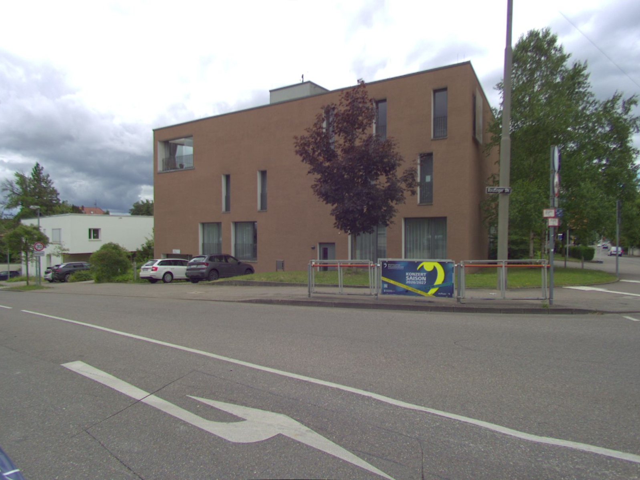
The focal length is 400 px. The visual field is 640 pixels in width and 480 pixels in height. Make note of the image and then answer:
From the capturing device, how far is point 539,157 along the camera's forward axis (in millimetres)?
19722

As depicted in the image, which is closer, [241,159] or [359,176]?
[359,176]

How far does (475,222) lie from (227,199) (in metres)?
15.9

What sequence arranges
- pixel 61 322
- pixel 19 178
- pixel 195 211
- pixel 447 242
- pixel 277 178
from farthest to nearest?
pixel 19 178 > pixel 195 211 > pixel 277 178 > pixel 447 242 > pixel 61 322

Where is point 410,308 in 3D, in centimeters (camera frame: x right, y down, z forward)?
(220, 164, 998)

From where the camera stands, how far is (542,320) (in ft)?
28.3

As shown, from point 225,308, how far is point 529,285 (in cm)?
973

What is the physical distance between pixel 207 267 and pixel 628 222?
20.4 meters

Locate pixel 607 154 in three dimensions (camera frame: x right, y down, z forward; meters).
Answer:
(13.36, -3.89, 19.49)

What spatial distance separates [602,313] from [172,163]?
96.0 feet

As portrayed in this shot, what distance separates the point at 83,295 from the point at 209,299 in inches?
382

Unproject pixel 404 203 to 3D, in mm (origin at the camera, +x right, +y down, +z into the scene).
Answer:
(3729, -1593, 18007)

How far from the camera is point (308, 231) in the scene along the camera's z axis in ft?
78.7

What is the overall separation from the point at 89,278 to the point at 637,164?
3789 centimetres

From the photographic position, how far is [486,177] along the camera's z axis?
25177mm

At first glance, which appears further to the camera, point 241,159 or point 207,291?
point 241,159

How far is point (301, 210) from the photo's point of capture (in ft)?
79.1

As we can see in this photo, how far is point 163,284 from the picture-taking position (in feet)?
78.3

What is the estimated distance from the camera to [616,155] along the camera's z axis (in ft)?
65.8

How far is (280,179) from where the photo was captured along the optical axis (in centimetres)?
2492

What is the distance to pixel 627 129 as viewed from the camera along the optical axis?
19.6 metres

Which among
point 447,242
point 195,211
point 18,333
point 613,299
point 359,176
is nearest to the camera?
point 18,333

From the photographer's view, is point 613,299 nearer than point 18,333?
No
